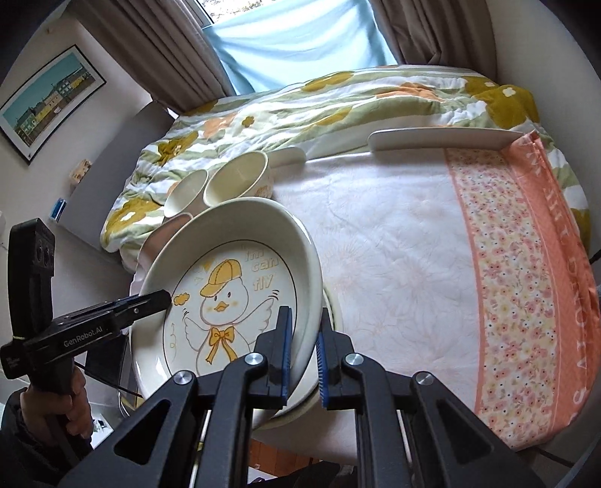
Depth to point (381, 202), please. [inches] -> 10.8 inches
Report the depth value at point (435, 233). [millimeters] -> 227 millimeters
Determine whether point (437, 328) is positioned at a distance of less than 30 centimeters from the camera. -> Yes
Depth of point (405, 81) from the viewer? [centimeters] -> 66.0 centimeters
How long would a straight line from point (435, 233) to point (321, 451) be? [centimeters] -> 26.0 centimeters
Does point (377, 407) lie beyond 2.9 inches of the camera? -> No
